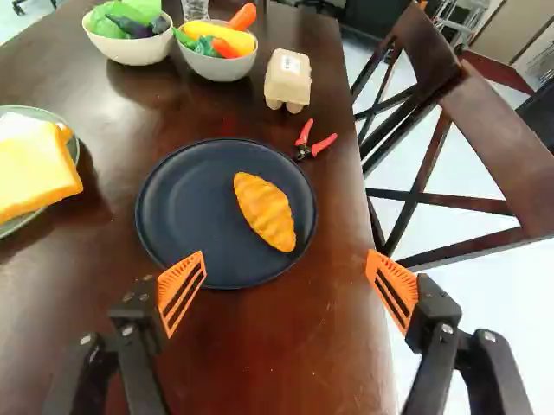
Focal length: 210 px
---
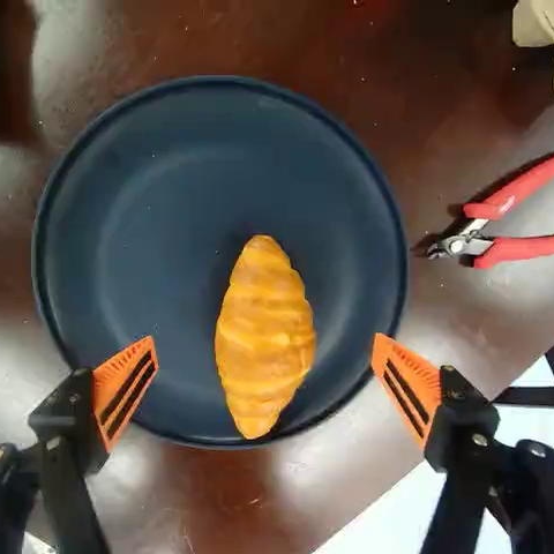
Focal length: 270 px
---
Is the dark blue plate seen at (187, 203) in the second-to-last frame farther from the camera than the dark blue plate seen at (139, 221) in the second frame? Yep.
